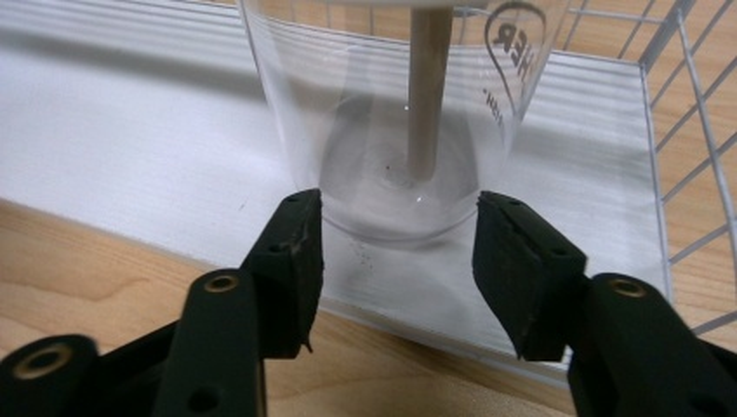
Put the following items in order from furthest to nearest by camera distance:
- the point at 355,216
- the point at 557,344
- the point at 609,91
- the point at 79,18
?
the point at 79,18, the point at 609,91, the point at 355,216, the point at 557,344

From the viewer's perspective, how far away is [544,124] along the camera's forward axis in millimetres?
156

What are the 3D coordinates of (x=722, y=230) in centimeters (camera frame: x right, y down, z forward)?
(9.7, 0.6, 10.3)

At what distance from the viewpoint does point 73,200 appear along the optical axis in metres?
0.146

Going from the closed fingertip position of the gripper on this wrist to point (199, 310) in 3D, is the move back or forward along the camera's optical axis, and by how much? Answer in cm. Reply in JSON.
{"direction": "back", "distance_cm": 5.2}

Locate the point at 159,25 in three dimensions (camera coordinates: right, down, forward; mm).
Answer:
(-120, -105, 215)

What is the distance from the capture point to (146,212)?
0.140 meters

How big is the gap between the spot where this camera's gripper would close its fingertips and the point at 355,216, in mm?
14

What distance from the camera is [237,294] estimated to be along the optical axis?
0.064m

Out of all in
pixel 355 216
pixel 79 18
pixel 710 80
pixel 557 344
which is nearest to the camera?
pixel 557 344

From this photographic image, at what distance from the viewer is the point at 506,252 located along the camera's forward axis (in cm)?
8.3

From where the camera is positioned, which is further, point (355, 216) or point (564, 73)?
point (564, 73)

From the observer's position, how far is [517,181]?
140mm

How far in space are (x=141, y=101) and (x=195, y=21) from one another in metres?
0.069

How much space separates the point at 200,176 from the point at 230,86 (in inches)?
2.17

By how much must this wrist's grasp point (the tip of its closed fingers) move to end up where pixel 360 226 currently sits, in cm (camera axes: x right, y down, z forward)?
(-1.1, -0.1, 0.3)

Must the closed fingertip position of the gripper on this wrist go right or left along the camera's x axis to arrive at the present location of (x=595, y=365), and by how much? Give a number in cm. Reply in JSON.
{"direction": "right", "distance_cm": 3.1}

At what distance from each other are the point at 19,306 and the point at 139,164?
6.7cm

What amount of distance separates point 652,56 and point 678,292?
109mm

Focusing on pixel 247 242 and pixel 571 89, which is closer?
pixel 247 242

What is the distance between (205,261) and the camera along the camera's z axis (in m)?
0.128

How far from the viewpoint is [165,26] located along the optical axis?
214mm

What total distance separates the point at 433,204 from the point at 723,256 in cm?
11.4

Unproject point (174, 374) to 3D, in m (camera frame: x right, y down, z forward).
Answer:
(-0.025, 0.022, 0.048)

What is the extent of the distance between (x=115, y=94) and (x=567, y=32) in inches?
9.61

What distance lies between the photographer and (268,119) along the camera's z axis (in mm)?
165

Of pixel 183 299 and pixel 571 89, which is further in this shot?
pixel 571 89
